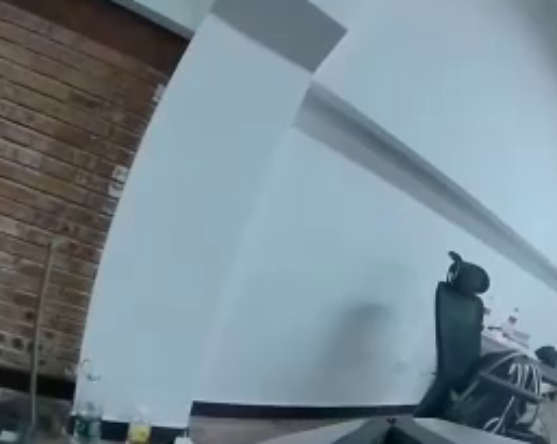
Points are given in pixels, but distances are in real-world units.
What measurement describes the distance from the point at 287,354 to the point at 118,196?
98.9 cm

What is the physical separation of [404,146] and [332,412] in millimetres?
1482

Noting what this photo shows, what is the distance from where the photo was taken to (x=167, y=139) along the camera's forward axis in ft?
3.436

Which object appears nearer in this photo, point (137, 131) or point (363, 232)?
point (137, 131)

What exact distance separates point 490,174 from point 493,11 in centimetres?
97.5

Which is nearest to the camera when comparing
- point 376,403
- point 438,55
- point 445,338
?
point 445,338

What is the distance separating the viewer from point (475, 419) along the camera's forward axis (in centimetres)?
87.1

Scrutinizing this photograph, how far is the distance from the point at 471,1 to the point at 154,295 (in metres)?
2.013

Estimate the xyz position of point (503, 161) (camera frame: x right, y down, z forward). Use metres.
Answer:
(1.328, -0.411, 1.664)

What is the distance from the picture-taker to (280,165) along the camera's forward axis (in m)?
1.377

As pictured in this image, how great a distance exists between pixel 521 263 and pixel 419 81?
6.043 feet

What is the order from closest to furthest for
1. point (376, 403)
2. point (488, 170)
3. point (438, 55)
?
point (438, 55)
point (488, 170)
point (376, 403)

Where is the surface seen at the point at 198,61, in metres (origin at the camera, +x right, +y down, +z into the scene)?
(-0.268, -0.501, 1.037)

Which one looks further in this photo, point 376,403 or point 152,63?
point 376,403

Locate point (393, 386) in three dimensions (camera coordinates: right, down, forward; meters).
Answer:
(0.681, 1.050, 1.821)

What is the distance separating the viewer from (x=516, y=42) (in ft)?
5.127

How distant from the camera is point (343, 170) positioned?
58.17 inches

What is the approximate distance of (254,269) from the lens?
4.603ft

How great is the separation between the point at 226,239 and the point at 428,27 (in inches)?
51.28

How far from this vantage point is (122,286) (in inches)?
41.61

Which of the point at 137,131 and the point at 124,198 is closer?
the point at 124,198

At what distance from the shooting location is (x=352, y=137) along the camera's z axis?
1465 millimetres

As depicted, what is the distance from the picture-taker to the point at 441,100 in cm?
142.3
